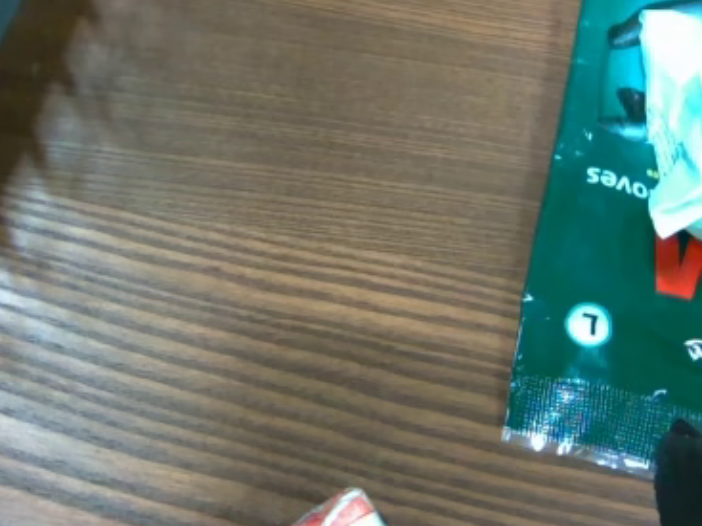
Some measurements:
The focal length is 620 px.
Question: camera to the point at (525, 442) longer than camera to the point at (624, 131)? Return a boolean.
Answer: false

Question: How far away from the viewer does the point at (220, 117) sit? Report lengths in inches. Round it. Write numbers in words.
Answer: ten inches

Question: What's the depth to the point at (25, 71)? Report lengths in inches. Round it. Write numbers in words.
Answer: ten inches

Question: distance the point at (25, 71) and the point at (603, 85)
Report lengths in inches. Round it. Write numbers in words.
Answer: ten inches

Question: Estimate how far from the lens the point at (603, 85) is. Report lengths in inches. Round it. Write numbers in words.
Answer: eleven inches

Question: Please tell me the depth of the point at (557, 144) as seen from the camera. Report lengths in inches. Round it. Write numbers in words.
Answer: ten inches

Question: Please give distance of the point at (354, 4) from the point at (624, 131). Report lengths in inches. Round it. Write numbers in words.
Answer: five inches

Question: Work out how far the point at (354, 4) is from the camera's viewpoint. Report lengths in inches. Round it. Write numbers in words.
Answer: eleven inches

